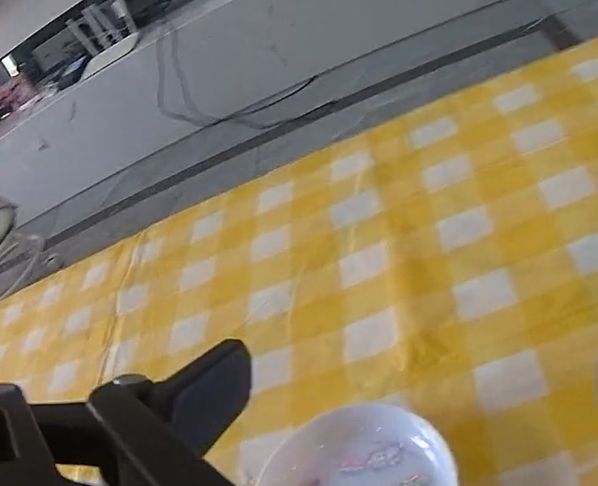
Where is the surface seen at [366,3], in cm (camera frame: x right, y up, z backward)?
(15.2, 59.0, -141.9)

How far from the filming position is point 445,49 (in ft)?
4.38

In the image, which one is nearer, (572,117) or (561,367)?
(561,367)

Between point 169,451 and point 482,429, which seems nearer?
point 169,451

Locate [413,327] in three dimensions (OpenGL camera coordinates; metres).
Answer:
(0.055, -0.041, -0.290)

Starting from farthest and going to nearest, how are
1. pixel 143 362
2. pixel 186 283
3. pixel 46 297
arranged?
pixel 46 297
pixel 186 283
pixel 143 362

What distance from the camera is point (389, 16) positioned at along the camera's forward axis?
4.710ft

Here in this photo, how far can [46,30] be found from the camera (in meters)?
1.73

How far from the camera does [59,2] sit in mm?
1665

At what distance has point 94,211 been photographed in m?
1.65

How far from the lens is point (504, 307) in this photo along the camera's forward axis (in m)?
0.27

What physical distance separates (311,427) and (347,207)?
0.17m

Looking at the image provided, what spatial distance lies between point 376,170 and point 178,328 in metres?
0.17

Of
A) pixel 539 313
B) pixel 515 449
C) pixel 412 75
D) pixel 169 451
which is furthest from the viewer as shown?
pixel 412 75

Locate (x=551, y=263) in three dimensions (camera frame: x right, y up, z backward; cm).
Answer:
(11.9, -1.1, -27.2)

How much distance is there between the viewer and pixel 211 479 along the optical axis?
0.07 m

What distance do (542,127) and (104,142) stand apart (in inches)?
60.77

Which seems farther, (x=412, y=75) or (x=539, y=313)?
(x=412, y=75)

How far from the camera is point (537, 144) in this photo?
0.34 m

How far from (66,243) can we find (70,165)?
278mm

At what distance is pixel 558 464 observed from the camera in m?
0.20

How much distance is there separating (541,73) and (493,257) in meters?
0.17

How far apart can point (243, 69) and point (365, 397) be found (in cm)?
138.4
